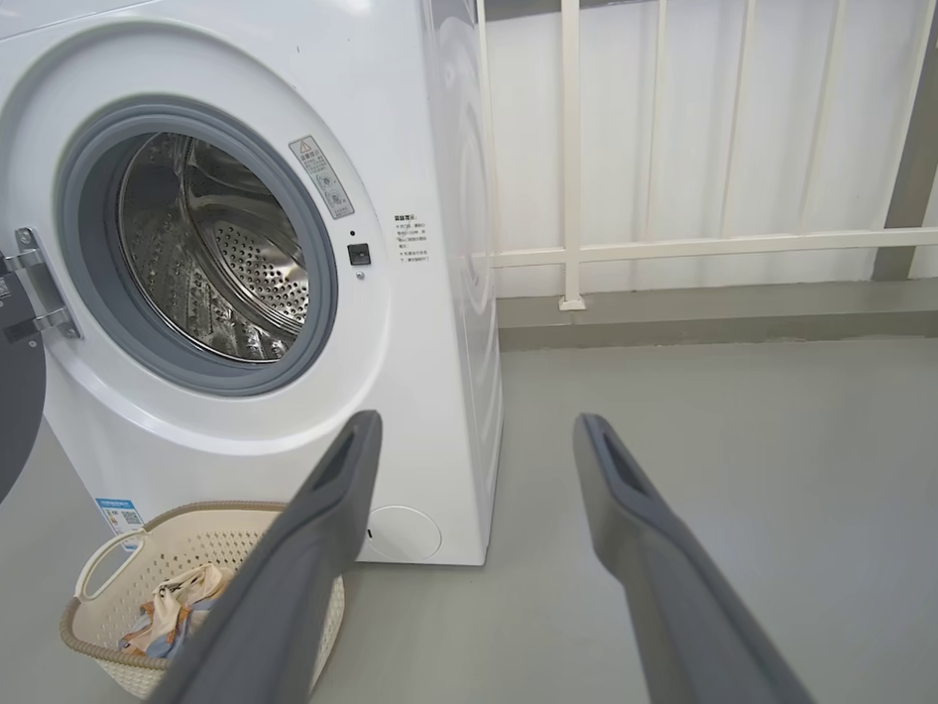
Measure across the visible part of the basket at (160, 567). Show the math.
True size ~ 21.4 cm
Edge pixels: (95, 659), (209, 501)
Size in the image = sqrt((209 - 95)**2 + (659 - 501)**2) = 195 px
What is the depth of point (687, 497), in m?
0.75
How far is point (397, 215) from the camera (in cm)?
46.5
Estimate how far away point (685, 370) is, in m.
1.11
